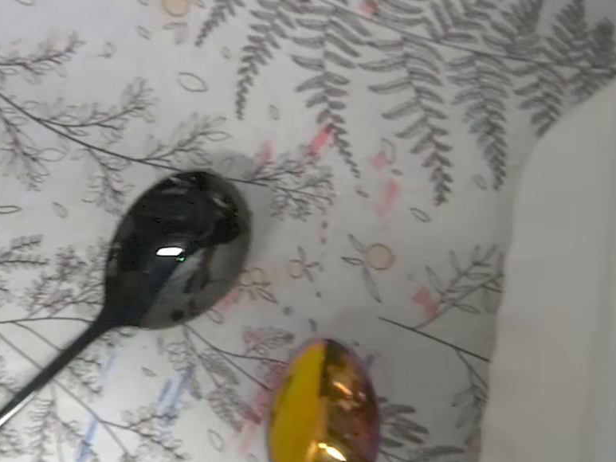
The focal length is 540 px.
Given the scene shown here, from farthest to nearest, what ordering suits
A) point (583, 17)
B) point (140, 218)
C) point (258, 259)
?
point (583, 17) → point (258, 259) → point (140, 218)

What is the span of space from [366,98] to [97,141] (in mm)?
92

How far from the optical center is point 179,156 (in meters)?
0.17

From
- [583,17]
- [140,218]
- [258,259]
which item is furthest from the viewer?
[583,17]

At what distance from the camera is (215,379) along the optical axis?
17.0 centimetres

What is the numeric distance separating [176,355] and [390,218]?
3.22 inches

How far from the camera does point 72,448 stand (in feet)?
0.51

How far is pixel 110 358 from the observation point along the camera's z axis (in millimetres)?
163

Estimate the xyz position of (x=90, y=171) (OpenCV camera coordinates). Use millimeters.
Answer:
(-73, -19, 168)

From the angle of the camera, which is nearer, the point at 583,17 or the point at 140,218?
the point at 140,218

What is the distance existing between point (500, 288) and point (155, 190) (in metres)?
0.12

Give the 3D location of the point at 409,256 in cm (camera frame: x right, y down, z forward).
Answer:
(3.0, 0.8, 18.8)

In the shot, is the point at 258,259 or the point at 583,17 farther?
the point at 583,17

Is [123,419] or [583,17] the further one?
[583,17]

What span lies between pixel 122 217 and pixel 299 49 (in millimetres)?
80

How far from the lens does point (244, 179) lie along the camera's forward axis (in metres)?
0.18

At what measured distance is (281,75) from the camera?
186mm

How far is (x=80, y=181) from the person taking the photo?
6.57 inches

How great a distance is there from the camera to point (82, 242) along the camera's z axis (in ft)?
0.54

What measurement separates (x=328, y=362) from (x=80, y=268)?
3.26 inches

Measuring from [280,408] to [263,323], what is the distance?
0.03 m

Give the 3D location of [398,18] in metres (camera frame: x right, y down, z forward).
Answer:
(0.028, -0.067, 0.198)

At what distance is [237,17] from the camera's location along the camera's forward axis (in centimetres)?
18.5
